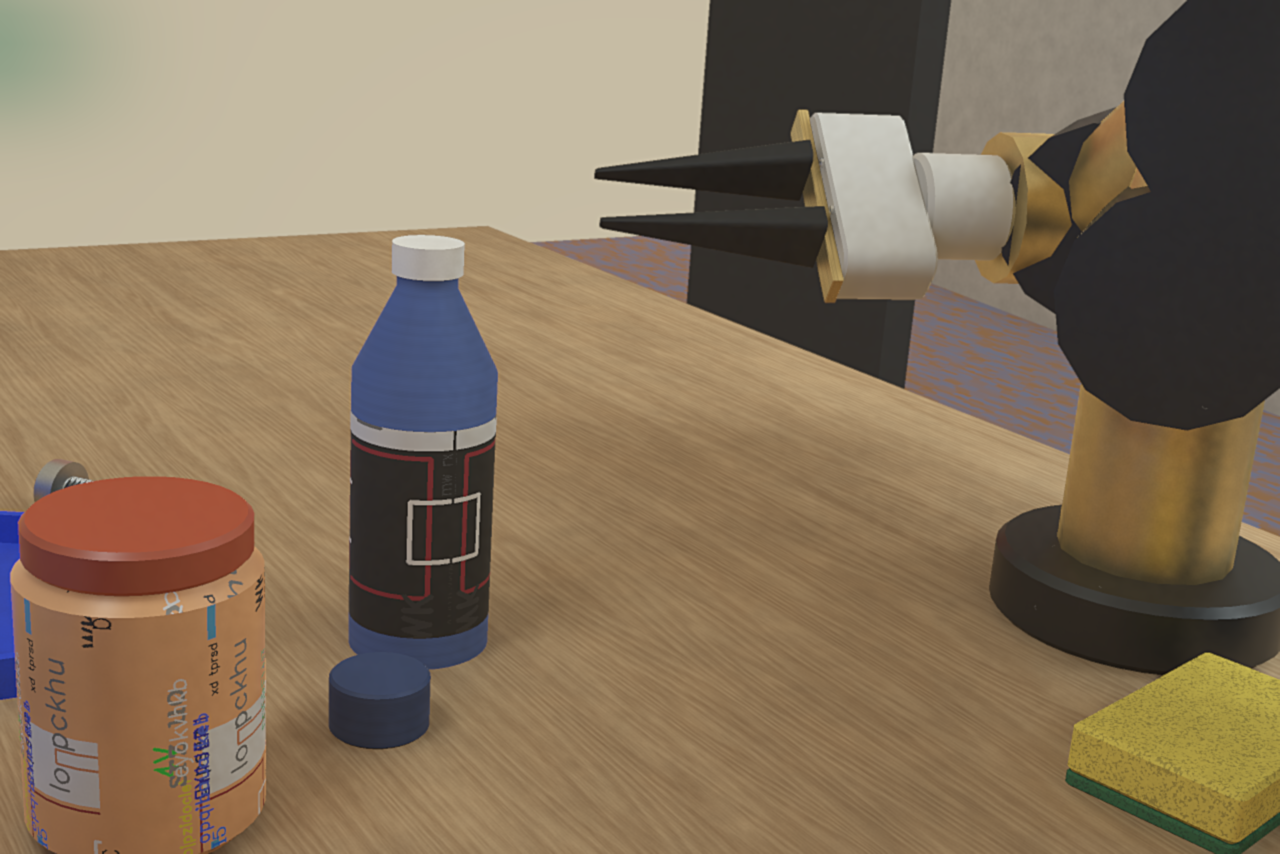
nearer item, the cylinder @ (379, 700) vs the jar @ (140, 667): the jar
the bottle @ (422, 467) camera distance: 66.0 cm
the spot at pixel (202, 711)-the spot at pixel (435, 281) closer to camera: the spot at pixel (202, 711)
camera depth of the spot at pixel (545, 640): 72.5 cm
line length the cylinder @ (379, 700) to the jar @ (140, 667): 12.6 cm
